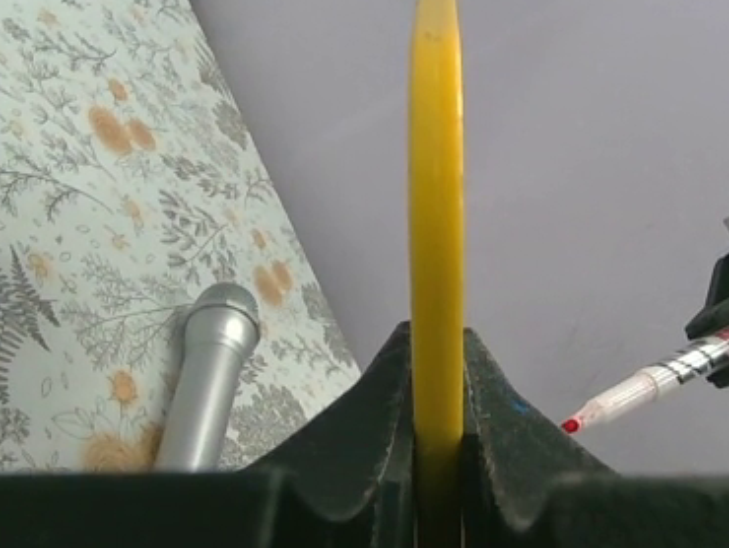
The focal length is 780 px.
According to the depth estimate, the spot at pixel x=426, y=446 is 4 in from the camera.
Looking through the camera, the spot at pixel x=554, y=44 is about 30 in away.
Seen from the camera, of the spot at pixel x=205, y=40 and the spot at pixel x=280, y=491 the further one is the spot at pixel x=205, y=40.
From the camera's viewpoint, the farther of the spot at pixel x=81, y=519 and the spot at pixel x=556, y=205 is the spot at pixel x=556, y=205.
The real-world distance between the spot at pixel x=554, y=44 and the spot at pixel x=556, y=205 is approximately 6 in.
